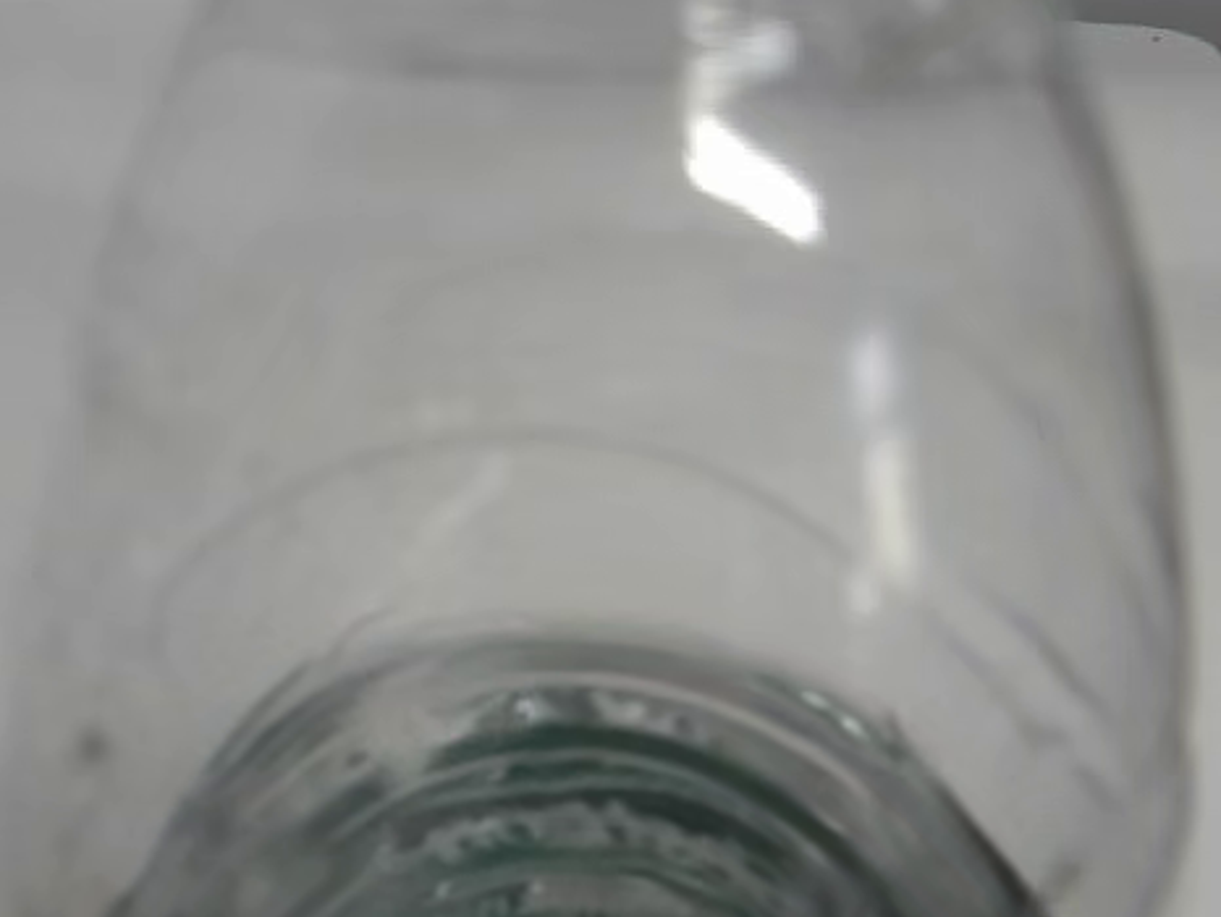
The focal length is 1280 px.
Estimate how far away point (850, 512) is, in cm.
25.6
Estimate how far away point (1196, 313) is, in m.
0.328
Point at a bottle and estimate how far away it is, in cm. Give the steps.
Position in the image: (582, 459)
Edge pixels: (40, 565), (1180, 565)
Apparent size = 1180 - 40 = 1140 px
Actual size ≈ 21.8 cm
Depth = focal length * actual size / apparent size = 1280 * 21.8 / 1140 = 24.5 cm
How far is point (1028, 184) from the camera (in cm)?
38.8
